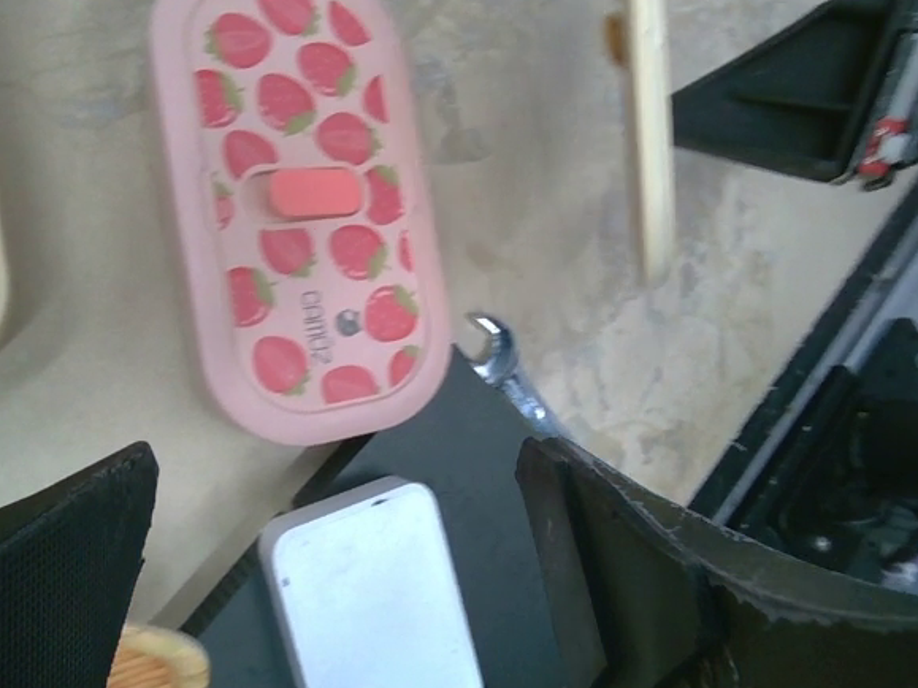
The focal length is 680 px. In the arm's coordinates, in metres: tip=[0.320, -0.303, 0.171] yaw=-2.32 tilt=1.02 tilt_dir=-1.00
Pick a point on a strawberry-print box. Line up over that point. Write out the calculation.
Strawberry-print box: at (308, 189)
Where the gripper would land: (250, 437)
Error right in the image ≈ 0.016 m
Error up in the image ≈ 0.093 m
Image right, in the arm's axes = (cos(yaw), sin(yaw)) = (cos(-2.32), sin(-2.32)) = (-0.681, -0.732)
Image up, in the arm's axes = (-sin(yaw), cos(yaw)) = (0.732, -0.681)
Move = error right × image right + error up × image up = 0.016 × (-0.681, -0.732) + 0.093 × (0.732, -0.681) = (0.057, -0.075) m
New position = tip + move = (0.320, -0.303) + (0.057, -0.075) = (0.377, -0.378) m
Distance to move = √(0.057² + (-0.075)²) = 0.094 m
Already lined up (within 0.02 m)? 0.094 ≥ 0.02, so no
